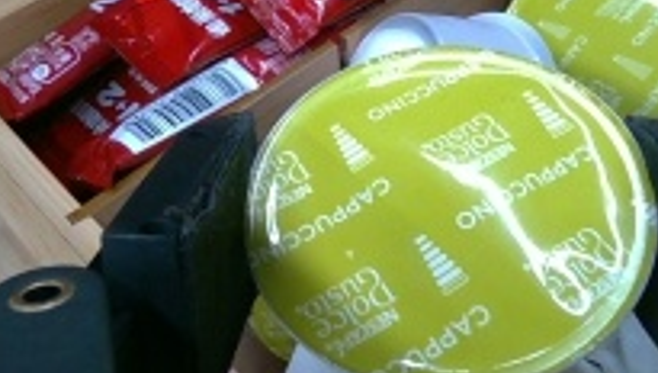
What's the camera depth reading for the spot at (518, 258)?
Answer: Approximately 7.4 centimetres
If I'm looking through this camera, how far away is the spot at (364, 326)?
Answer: Approximately 7.3 centimetres
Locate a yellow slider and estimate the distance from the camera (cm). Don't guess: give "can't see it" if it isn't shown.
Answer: can't see it
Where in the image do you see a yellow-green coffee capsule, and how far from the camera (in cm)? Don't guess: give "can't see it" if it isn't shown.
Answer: (447, 220), 7.8 centimetres
